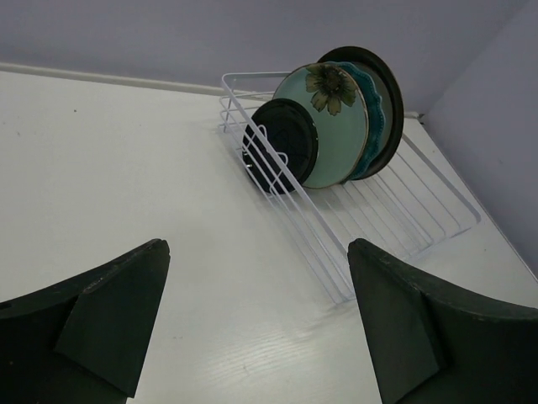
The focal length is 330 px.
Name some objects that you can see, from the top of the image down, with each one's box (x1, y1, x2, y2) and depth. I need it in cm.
small black plate: [318, 46, 404, 179], 50.7 cm
teal scalloped plate: [329, 61, 386, 180], 47.8 cm
green floral plate: [273, 63, 369, 189], 50.3 cm
white wire dish rack: [220, 72, 481, 303], 67.9 cm
small black plate: [243, 98, 319, 194], 50.6 cm

